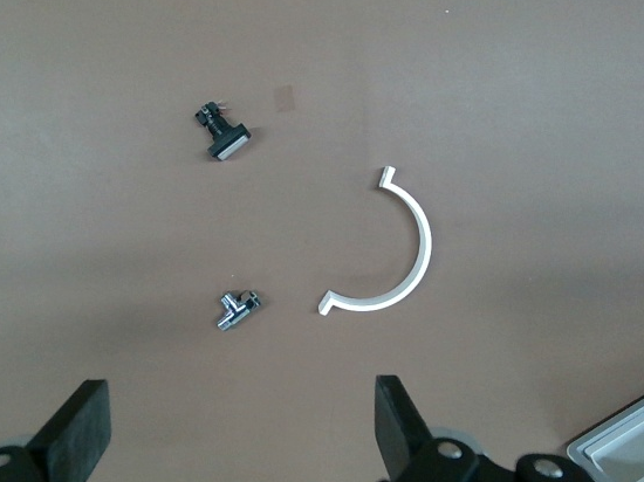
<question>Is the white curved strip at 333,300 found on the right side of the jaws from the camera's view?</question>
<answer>Yes</answer>
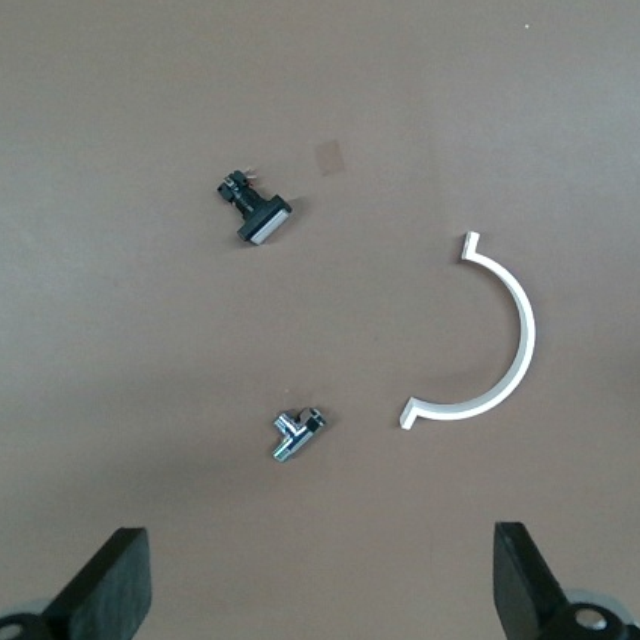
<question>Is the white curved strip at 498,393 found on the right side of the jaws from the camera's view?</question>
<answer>Yes</answer>
